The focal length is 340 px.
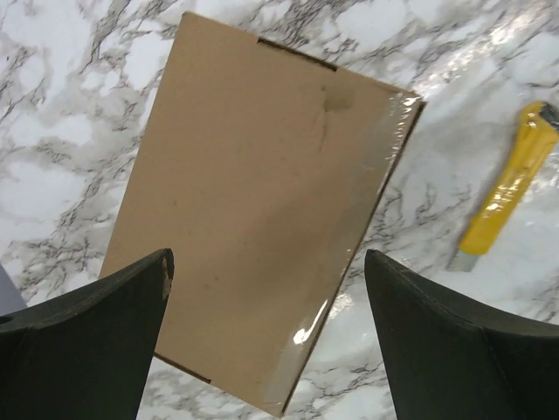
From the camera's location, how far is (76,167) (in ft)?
1.127

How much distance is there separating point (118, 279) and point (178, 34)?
21.0 centimetres

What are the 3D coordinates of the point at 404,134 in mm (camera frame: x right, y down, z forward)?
(83, -54, 230)

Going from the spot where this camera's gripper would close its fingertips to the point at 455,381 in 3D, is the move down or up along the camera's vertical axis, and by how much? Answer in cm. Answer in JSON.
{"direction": "down", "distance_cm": 1.7}

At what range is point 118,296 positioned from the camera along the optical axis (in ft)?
0.330

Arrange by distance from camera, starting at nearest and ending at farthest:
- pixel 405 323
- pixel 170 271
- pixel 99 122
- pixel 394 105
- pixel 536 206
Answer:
pixel 405 323, pixel 170 271, pixel 394 105, pixel 536 206, pixel 99 122

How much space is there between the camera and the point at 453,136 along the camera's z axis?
28.2cm

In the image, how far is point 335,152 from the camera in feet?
0.783

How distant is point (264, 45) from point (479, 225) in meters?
0.218

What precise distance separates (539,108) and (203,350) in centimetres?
32.1

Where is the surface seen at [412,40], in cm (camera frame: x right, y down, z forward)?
(10.8, -14.3, 27.9)

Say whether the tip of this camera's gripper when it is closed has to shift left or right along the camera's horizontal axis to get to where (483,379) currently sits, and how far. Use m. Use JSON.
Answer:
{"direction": "right", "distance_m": 0.044}

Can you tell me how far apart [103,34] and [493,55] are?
0.347 metres

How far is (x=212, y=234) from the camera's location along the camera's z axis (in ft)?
0.854

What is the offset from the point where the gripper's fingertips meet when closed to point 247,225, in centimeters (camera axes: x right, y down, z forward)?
(-1.9, -1.0, 10.6)

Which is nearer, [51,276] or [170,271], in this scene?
[170,271]

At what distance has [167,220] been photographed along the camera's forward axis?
26.6 cm

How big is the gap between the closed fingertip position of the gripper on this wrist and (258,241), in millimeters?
106

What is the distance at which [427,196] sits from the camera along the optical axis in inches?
11.44

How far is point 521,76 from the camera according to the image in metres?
0.269

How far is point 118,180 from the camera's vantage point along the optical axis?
337 millimetres

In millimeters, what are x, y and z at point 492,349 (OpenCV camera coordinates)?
(37, 24, 60)

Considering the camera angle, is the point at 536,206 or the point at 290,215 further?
the point at 536,206

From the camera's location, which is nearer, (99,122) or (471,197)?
(471,197)

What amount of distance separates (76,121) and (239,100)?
0.198m

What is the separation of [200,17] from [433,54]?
0.612ft

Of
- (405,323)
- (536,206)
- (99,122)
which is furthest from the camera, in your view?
(99,122)
